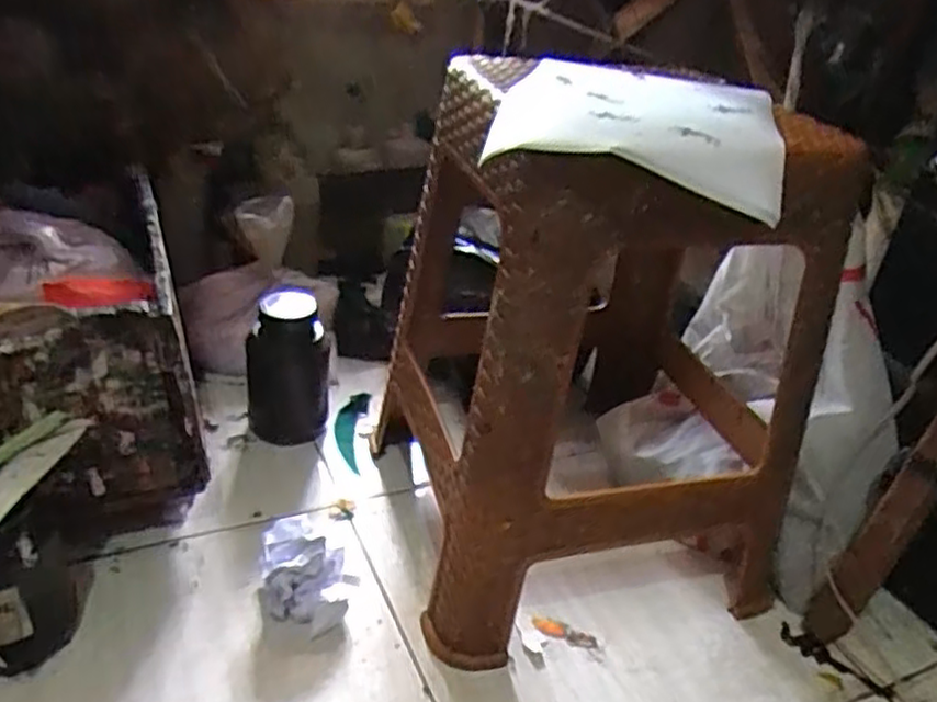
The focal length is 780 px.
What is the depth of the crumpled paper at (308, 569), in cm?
74.4
